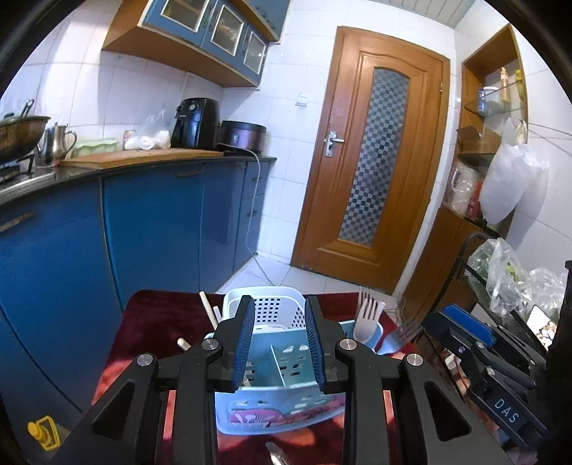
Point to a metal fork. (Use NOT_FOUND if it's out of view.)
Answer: (405, 331)
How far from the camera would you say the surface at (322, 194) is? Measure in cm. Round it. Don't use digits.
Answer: One hundred forty-seven centimetres.
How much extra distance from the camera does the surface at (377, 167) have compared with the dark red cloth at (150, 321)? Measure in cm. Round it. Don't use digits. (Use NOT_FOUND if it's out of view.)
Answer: Ninety-eight centimetres.
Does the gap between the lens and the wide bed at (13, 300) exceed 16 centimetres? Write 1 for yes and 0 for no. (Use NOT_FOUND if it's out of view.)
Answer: NOT_FOUND
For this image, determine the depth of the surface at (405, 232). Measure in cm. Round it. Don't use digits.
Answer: One hundred thirty-nine centimetres.
